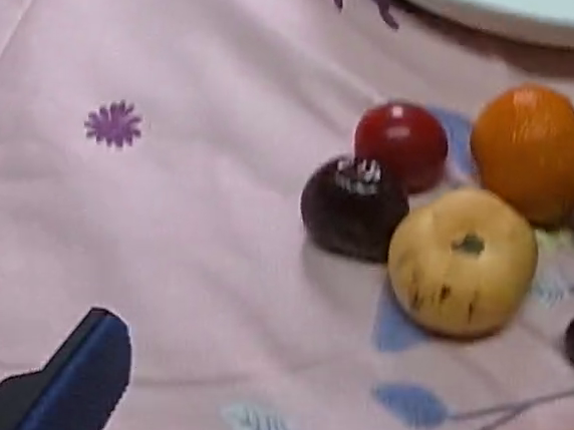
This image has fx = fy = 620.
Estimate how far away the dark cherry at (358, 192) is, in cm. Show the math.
True span ≈ 3.3 cm
Opposite edges: (331, 252), (374, 159)
Apparent span = √((374 − 331)² + (252 − 159)²) = 102 px
Depth = focal length × true span / apparent span = 620 × 3.3 / 102 = 20.1 cm
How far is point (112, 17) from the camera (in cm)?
29.2
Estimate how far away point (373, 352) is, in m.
0.178
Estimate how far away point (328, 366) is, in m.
0.175
